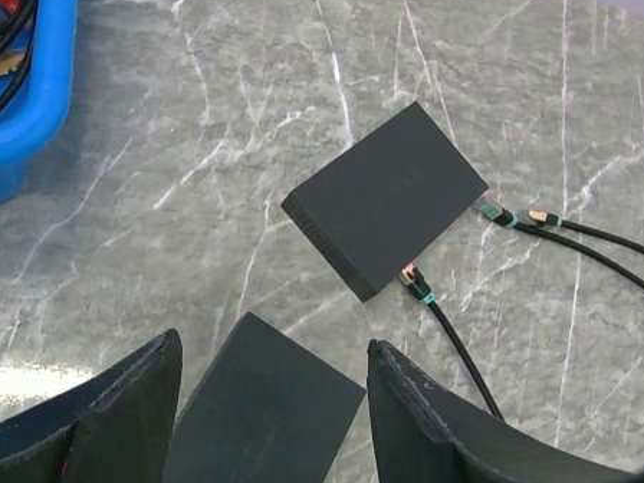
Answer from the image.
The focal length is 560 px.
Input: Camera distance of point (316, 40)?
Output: 51.5 cm
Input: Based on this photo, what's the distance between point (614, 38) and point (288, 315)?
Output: 56.0 cm
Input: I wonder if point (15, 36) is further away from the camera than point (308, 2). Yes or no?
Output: no
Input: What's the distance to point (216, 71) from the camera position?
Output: 46.2 cm
